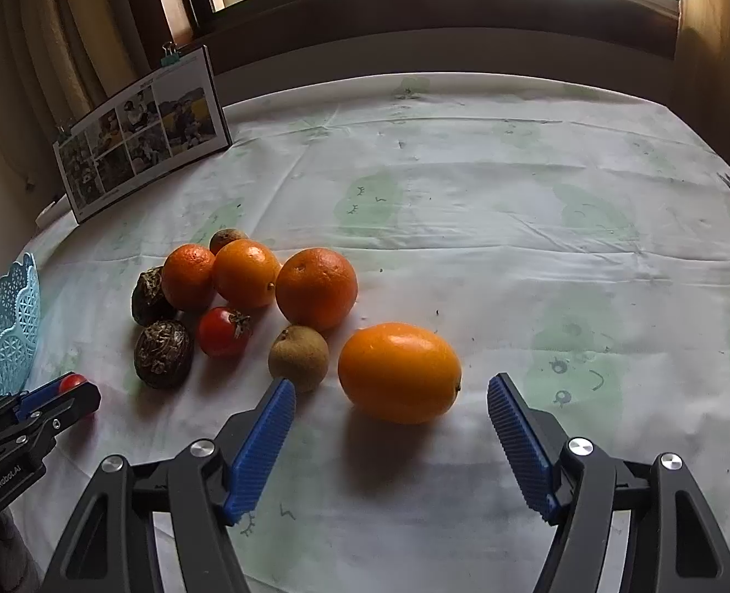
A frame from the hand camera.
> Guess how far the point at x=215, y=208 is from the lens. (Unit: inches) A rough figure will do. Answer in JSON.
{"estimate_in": 11}
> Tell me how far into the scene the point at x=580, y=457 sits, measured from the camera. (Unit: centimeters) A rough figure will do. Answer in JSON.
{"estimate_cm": 6}
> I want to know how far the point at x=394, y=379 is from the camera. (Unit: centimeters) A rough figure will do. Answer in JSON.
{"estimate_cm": 11}
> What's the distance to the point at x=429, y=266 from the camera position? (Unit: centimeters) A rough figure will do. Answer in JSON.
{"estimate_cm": 18}
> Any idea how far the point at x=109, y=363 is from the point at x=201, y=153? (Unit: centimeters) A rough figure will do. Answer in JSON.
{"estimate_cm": 29}
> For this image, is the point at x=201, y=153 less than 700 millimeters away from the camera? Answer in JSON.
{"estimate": true}
